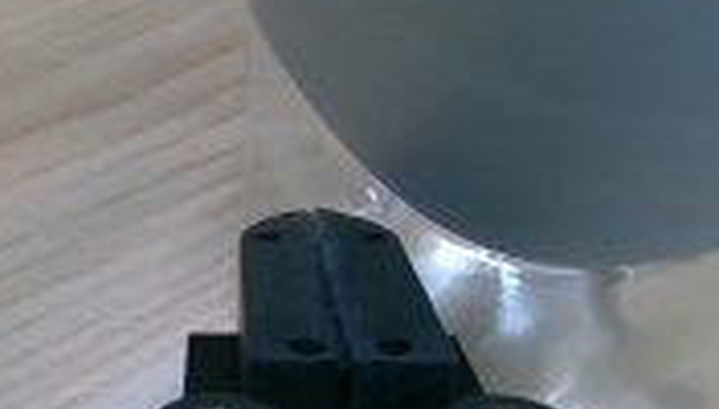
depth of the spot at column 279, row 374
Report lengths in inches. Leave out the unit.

3.3

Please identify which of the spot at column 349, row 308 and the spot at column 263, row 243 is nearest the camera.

spot at column 349, row 308

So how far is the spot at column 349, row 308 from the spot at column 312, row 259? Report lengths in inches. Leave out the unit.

0.9

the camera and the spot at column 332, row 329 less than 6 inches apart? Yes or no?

Yes

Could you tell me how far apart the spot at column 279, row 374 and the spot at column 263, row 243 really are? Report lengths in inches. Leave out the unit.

1.6

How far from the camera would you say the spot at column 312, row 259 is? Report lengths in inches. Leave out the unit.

4.6

